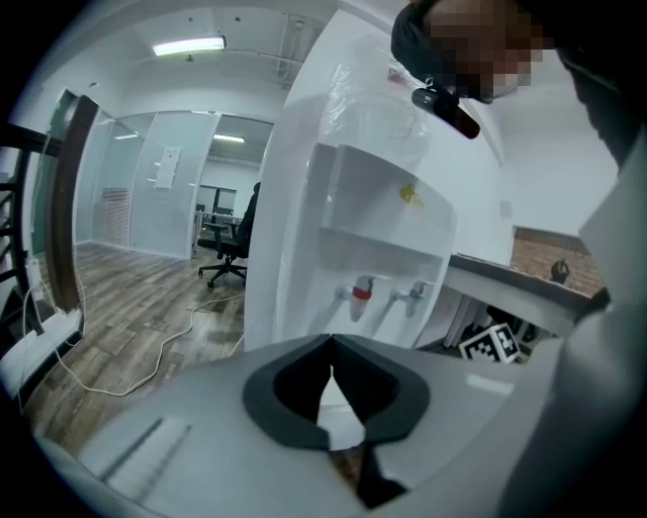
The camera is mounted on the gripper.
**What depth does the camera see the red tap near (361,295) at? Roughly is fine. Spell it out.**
Seven inches.

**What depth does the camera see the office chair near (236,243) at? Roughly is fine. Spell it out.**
Fifty-seven inches.

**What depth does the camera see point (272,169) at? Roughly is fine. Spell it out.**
Fifteen inches.

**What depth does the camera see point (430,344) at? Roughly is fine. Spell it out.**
Thirty-seven inches.

